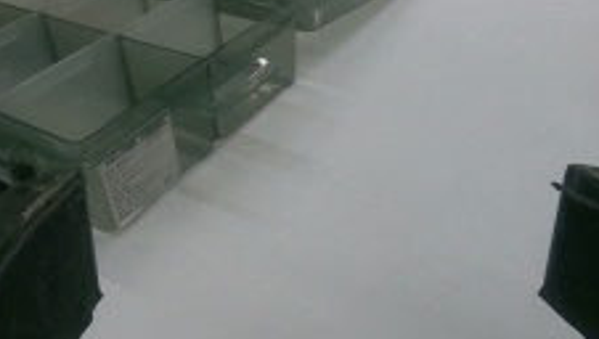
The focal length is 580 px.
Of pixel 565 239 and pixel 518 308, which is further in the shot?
pixel 518 308

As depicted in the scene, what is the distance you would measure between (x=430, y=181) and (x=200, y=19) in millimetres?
134

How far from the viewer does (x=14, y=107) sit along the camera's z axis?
0.663ft

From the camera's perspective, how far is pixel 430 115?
0.257m

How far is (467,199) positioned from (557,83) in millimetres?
96

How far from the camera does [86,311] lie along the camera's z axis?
0.304 ft

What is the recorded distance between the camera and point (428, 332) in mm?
169

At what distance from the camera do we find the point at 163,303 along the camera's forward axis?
0.181 metres

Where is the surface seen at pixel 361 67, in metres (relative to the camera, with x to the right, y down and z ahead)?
(0.031, -0.050, 0.293)

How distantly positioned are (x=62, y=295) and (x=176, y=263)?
0.112m

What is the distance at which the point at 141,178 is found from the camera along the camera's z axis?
203 mm

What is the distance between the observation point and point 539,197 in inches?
8.39

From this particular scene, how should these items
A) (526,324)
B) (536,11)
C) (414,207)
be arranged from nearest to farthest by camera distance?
1. (526,324)
2. (414,207)
3. (536,11)

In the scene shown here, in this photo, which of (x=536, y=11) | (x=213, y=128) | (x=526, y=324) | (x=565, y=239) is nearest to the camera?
(x=565, y=239)

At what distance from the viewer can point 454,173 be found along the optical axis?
0.225m

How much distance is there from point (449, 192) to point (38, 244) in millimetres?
167

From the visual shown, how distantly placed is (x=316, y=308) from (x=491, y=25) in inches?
8.36

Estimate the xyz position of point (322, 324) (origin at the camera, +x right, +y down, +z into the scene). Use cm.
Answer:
(0.7, 4.7, 17.2)

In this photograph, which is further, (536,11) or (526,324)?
(536,11)

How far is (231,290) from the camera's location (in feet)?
0.605

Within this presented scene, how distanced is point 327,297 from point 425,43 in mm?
176

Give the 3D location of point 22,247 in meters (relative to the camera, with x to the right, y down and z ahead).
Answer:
(-0.036, 0.010, 0.073)

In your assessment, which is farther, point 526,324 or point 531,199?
point 531,199
